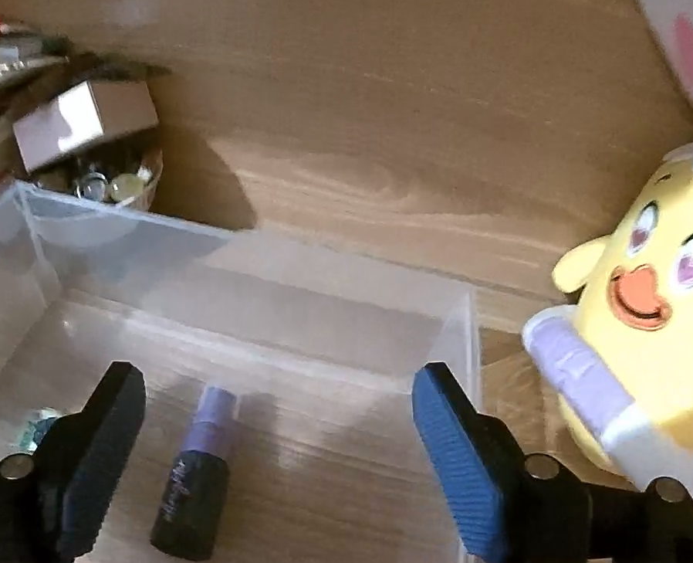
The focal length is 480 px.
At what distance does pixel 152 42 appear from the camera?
27.4 cm

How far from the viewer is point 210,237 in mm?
227

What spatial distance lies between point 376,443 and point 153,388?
124mm

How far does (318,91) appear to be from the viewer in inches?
11.07

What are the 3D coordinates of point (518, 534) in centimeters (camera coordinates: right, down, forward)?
(3.0, 4.2, 6.8)

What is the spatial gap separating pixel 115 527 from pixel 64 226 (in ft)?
0.552

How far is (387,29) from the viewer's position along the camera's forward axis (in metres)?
0.248

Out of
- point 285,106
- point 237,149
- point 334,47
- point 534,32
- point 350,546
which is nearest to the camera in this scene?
point 350,546

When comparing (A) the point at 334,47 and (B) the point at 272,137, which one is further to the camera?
(B) the point at 272,137

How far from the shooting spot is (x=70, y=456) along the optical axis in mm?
69

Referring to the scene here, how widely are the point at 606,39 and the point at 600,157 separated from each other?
0.248ft

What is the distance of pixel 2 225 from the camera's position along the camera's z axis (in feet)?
0.703

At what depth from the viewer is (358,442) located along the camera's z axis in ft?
0.789

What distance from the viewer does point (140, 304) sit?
0.883ft

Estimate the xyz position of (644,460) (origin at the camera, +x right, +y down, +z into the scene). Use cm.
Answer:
(13.2, 7.8, 16.7)

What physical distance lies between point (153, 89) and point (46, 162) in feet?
0.306

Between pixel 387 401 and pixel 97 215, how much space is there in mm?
190

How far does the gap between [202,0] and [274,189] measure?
0.466ft

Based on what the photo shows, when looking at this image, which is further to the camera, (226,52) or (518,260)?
(518,260)

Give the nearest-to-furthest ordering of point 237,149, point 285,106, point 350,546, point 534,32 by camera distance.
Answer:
point 350,546 < point 534,32 < point 285,106 < point 237,149

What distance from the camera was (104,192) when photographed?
0.869 feet

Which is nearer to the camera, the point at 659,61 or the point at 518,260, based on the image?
the point at 659,61

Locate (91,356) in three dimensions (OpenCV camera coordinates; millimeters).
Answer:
(-145, 45, 245)
